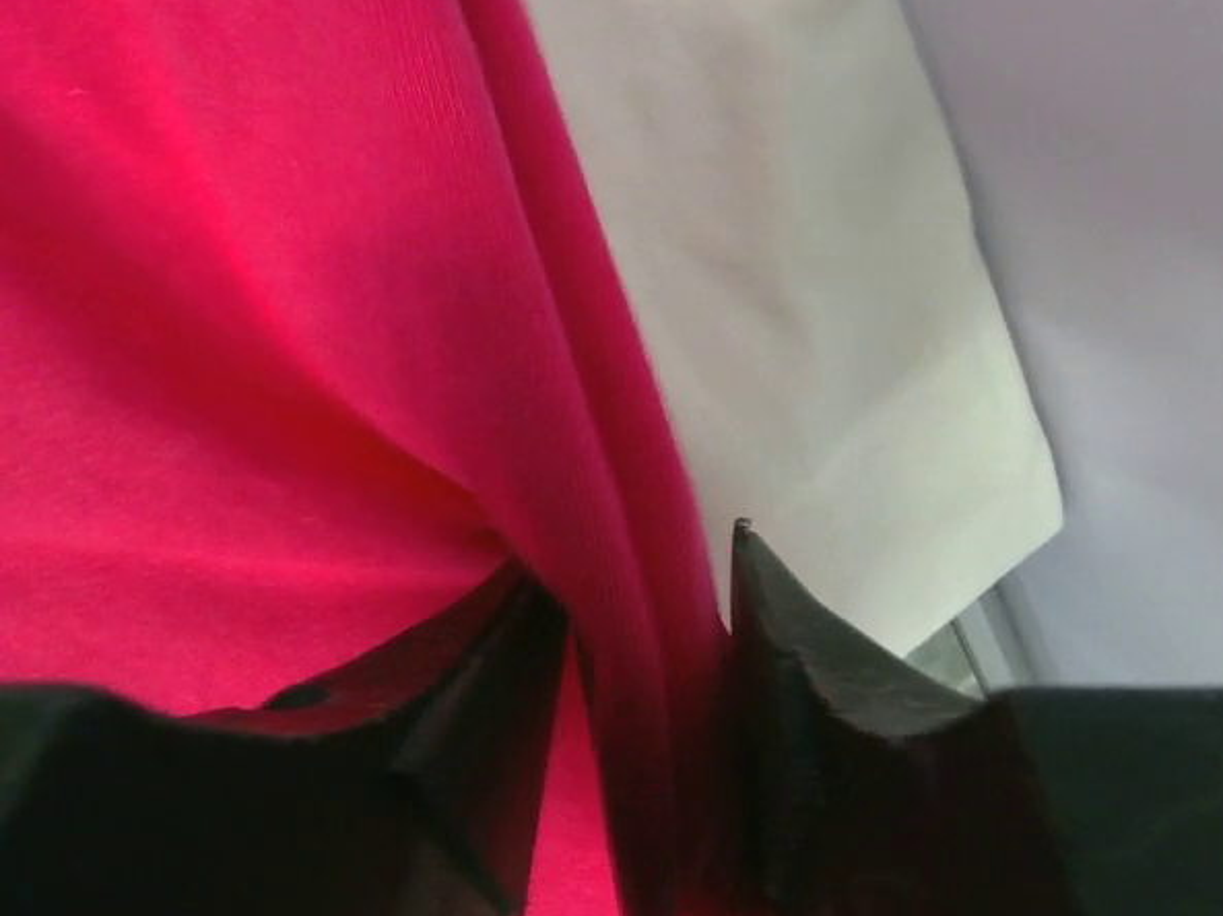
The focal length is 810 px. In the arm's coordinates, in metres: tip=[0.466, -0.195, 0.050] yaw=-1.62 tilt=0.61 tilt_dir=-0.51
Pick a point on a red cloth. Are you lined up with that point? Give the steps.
Red cloth: at (322, 362)
Where the gripper would land if lowered straight down: (647, 550)
Error right in the picture ≈ -0.051 m
Error up in the picture ≈ 0.039 m
Picture right, in the arm's axes = (cos(yaw), sin(yaw)) = (cos(-1.62), sin(-1.62)) = (-0.049, -0.999)
Picture up, in the arm's axes = (-sin(yaw), cos(yaw)) = (0.999, -0.049)
Move = error right · picture right + error up · picture up = -0.051 · (-0.049, -0.999) + 0.039 · (0.999, -0.049) = (0.041, 0.049) m
New position = tip + move = (0.466, -0.195) + (0.041, 0.049) = (0.507, -0.146) m
Length of the move = √(0.041² + 0.049²) = 0.064 m
Lined up (within 0.02 m)? 0.064 ≥ 0.02, so no
